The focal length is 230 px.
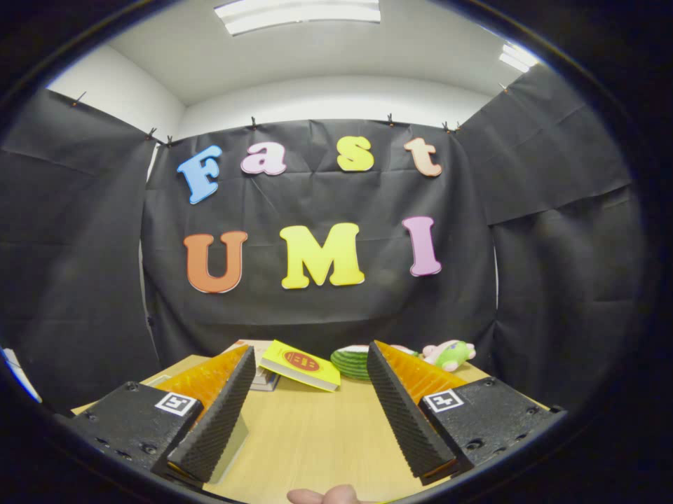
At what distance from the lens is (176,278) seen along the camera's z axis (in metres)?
0.92

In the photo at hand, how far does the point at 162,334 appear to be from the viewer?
2.892 ft

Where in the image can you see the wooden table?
(308, 441)

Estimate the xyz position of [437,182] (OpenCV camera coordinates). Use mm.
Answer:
(525, -408, 1052)

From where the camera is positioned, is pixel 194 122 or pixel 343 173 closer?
pixel 343 173

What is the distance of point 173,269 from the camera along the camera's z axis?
0.93 metres

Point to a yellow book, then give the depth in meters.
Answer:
(301, 365), 0.641 meters

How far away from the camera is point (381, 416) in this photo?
1.398ft

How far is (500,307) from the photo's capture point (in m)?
0.91

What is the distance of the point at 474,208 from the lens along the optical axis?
1.01 metres

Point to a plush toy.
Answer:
(449, 353)

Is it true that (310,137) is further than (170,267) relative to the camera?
Yes

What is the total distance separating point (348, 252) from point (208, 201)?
75.0 cm

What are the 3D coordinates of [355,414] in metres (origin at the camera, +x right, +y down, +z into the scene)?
(0.064, 0.476, 0.447)

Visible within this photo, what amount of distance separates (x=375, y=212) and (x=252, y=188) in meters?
0.60

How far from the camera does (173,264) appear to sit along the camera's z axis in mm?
930

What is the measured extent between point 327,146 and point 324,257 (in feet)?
2.17

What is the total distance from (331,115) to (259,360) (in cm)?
153.8

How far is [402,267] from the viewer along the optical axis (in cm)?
98.0
